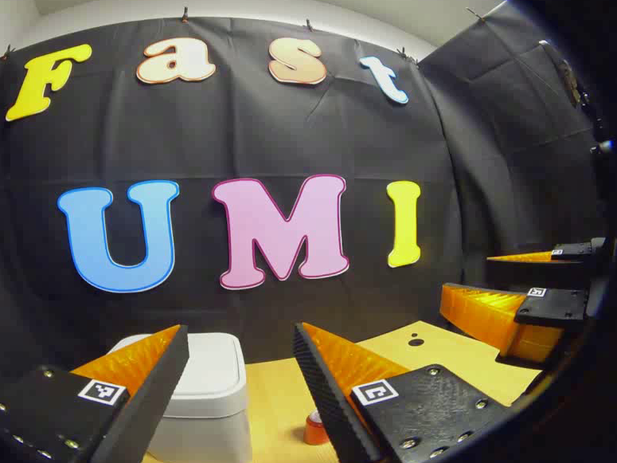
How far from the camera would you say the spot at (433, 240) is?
85.2cm

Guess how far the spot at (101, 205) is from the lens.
46.3cm

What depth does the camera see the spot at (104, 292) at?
48.6cm

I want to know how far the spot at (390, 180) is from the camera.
77.3cm

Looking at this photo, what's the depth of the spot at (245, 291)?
63.9cm

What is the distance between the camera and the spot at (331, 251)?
70.6cm

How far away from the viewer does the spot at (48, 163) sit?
38.7cm

